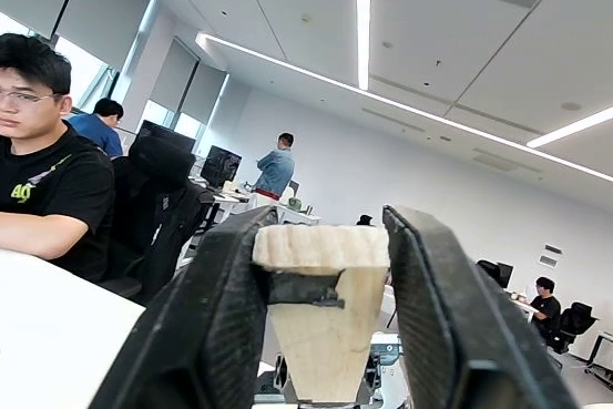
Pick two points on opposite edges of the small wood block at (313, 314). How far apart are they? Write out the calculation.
Actual size ≈ 2.9 cm
Edge pixels: (269, 314), (377, 314)
Apparent size = 377 - 269 = 108 px
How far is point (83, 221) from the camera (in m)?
0.892
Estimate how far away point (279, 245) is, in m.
0.076
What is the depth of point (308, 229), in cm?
7.8
